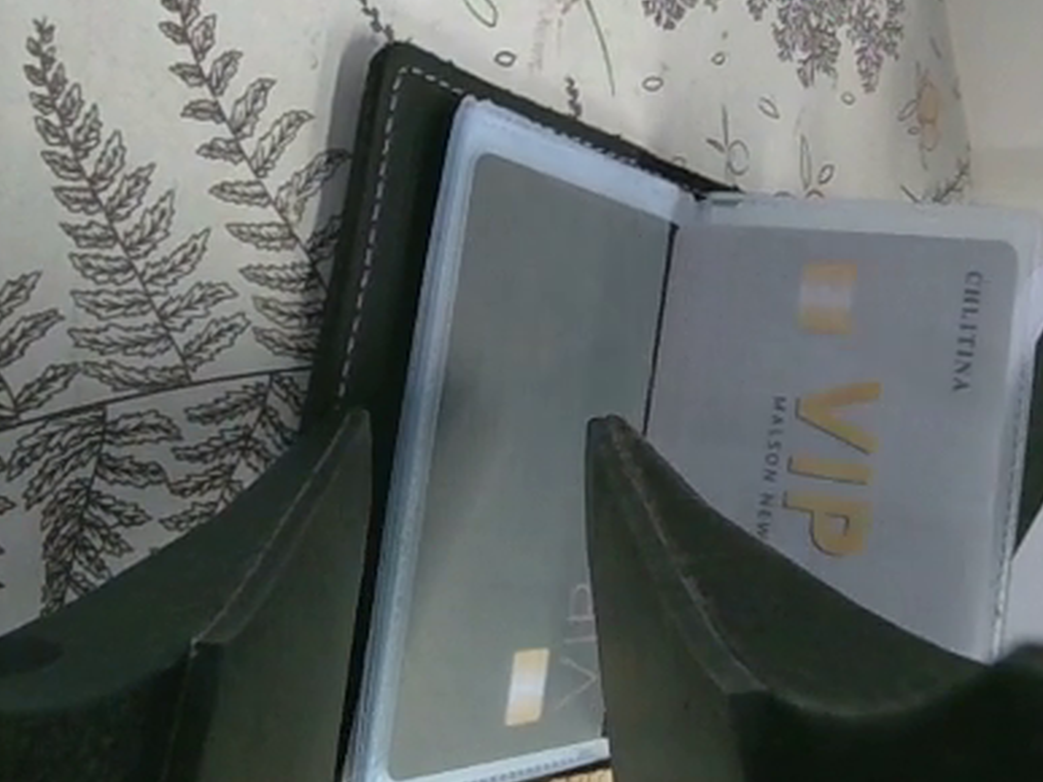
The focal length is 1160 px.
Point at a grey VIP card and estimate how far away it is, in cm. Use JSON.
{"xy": [836, 395], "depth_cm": 17.1}
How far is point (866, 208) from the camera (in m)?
0.174
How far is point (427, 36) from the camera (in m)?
0.166
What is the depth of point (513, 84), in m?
0.179
